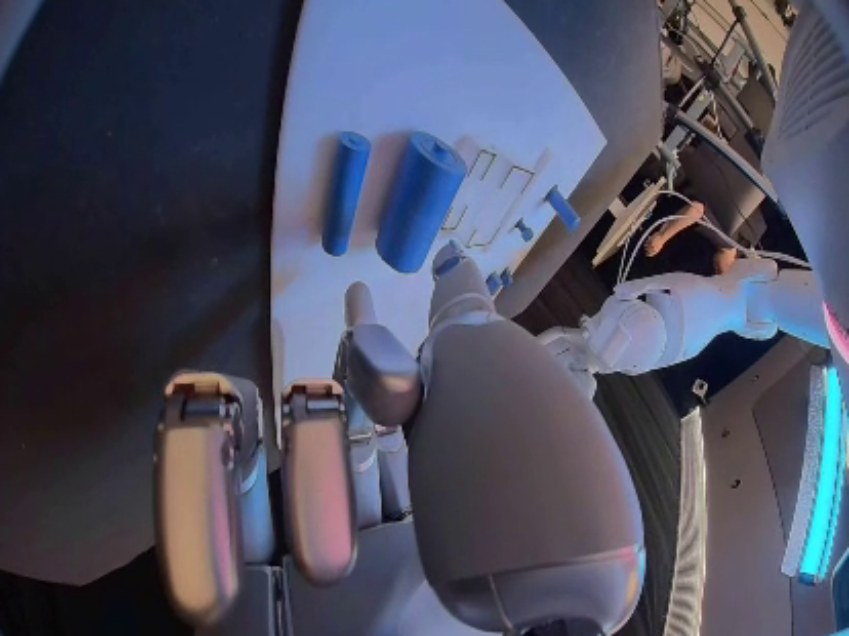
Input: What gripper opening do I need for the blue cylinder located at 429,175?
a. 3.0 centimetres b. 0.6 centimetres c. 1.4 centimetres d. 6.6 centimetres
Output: a.
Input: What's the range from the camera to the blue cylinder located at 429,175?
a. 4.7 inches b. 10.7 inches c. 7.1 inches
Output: a.
